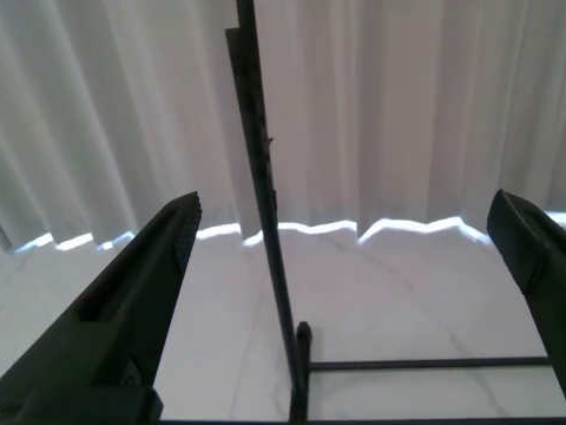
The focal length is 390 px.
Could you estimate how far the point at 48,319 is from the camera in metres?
1.17

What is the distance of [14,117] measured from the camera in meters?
1.28

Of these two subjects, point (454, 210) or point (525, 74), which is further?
point (454, 210)

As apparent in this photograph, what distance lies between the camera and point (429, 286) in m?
1.09

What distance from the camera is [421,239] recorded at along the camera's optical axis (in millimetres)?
1282

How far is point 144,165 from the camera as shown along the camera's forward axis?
53.69 inches

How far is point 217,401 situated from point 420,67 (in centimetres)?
102.4

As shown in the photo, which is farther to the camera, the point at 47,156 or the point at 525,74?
the point at 47,156

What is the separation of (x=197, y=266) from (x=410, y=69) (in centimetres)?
91.1

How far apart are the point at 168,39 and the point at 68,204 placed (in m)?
0.72

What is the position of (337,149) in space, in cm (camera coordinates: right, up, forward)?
(18.4, 20.7, 124.8)

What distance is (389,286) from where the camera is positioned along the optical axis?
1108mm

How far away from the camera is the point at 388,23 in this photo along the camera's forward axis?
1.04 meters

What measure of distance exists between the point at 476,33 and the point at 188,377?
1173mm

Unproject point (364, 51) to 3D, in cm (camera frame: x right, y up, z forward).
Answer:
(23.5, 45.8, 107.1)

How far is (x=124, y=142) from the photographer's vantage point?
1307mm

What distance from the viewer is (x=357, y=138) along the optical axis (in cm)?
117.9

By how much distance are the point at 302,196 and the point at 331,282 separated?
1.120 ft

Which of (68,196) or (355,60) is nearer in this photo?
(355,60)

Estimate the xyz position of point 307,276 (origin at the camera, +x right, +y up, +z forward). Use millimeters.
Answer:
(79, -201, 1191)

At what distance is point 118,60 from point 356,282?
3.217 feet
